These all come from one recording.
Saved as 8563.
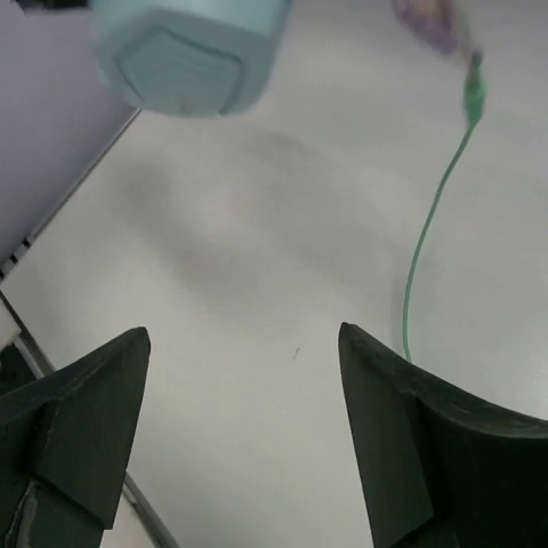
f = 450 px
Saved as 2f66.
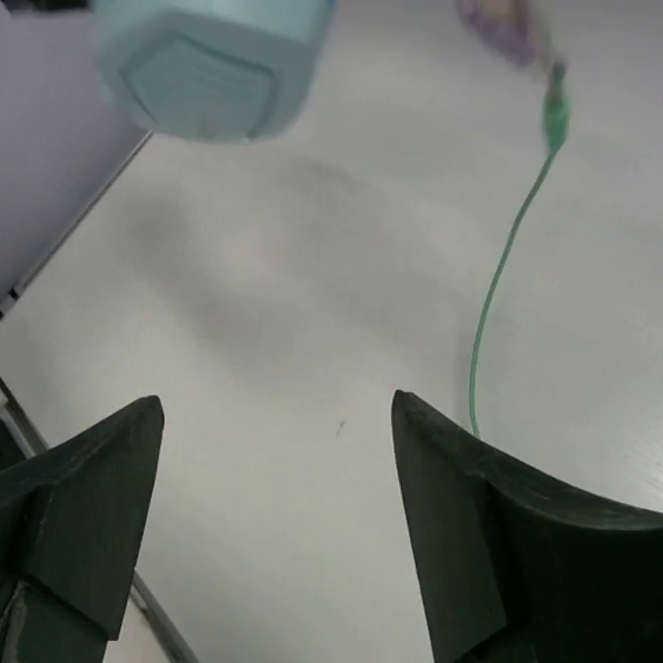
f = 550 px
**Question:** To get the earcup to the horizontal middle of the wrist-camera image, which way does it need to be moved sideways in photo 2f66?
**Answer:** Right.

